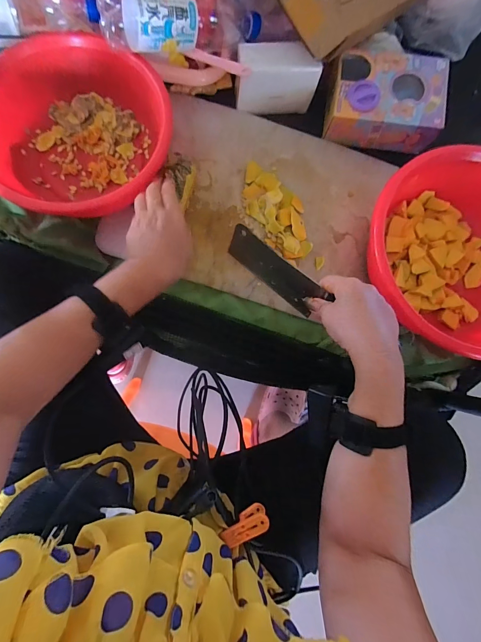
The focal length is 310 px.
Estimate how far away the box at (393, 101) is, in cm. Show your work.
Edge pixels: (328, 99), (445, 112)
Real span ≈ 20.1 cm
Span in pixels = √((445 − 328)² + (112 − 99)²) = 118 px
Depth = focal length × real span ÷ span in pixels = 310 × 20.1 ÷ 118 = 52.8 cm
